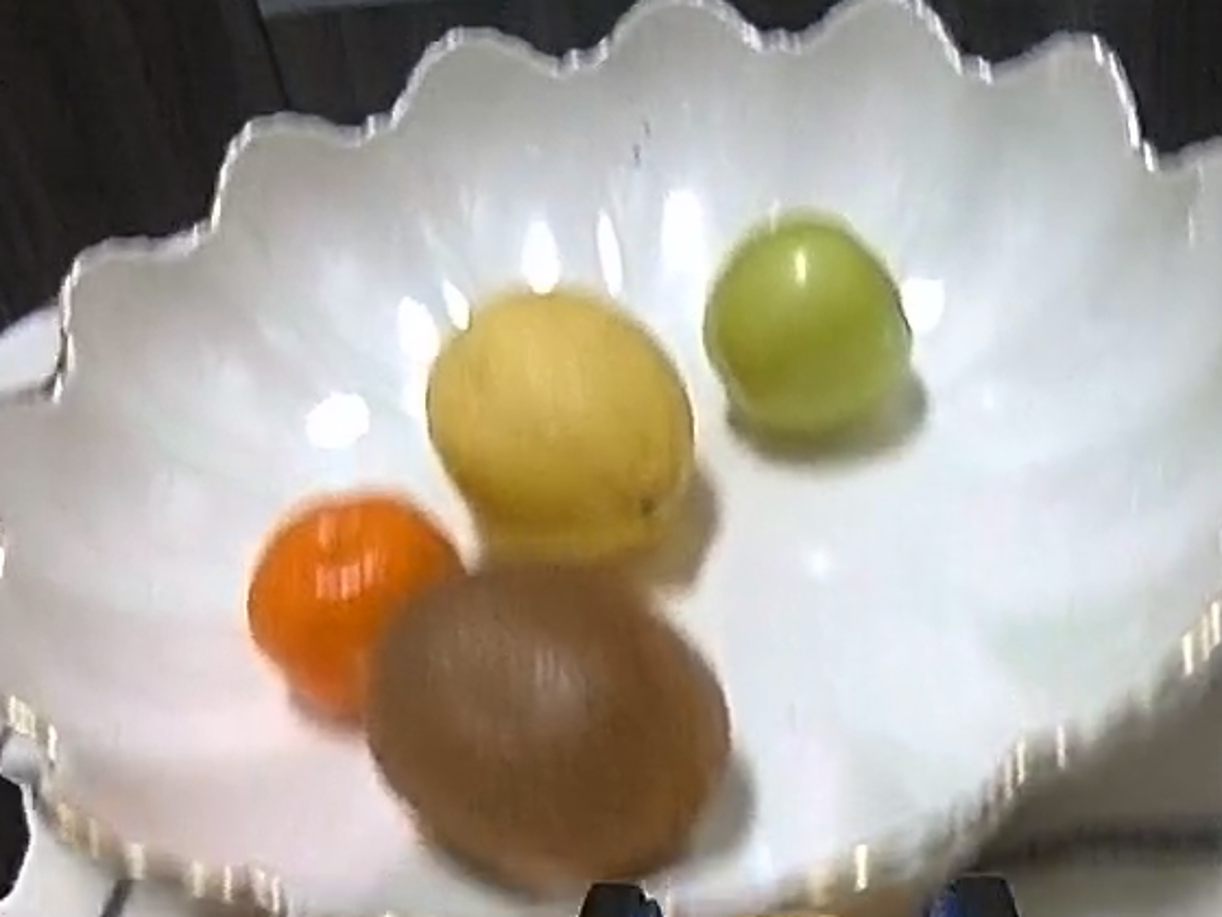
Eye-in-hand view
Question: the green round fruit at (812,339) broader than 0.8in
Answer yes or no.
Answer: Yes

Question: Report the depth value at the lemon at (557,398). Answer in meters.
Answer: 0.267m

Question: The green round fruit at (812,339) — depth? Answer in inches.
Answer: 11.5in

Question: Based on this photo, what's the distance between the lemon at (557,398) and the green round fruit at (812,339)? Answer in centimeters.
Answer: 6.0cm

